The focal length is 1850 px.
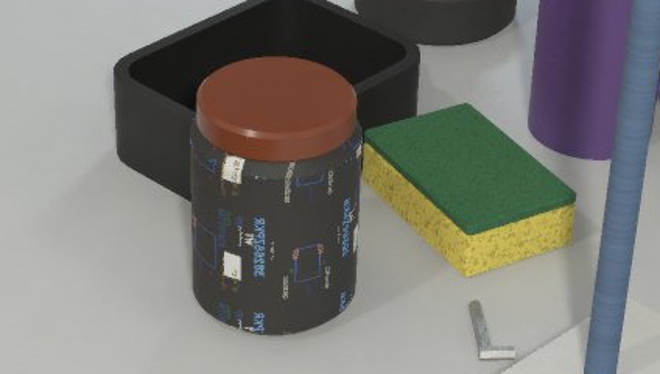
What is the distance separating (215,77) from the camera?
832mm

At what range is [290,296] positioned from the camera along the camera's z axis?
2.744ft

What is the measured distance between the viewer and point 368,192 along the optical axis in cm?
95.7

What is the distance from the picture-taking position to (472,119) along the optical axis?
0.96m

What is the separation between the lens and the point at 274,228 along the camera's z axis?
2.674 ft

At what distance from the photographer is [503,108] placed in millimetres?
1033

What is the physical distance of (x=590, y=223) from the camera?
939 mm
